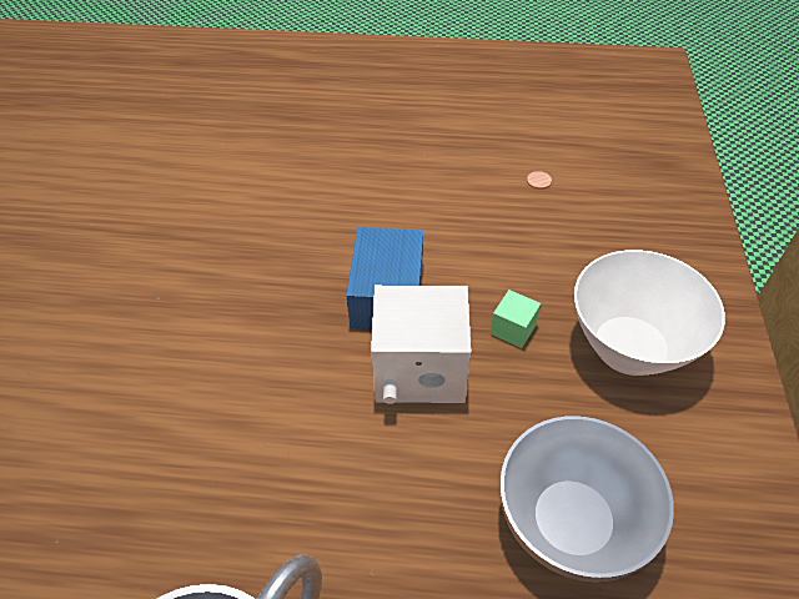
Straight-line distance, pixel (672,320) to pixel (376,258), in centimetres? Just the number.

21.7

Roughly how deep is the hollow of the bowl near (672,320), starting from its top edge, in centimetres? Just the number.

4.7

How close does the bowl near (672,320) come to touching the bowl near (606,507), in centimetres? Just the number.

4.5

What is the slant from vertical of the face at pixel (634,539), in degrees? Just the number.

43

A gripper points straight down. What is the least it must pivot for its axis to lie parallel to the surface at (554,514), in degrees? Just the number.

90

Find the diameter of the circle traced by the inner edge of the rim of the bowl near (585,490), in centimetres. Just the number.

9.2

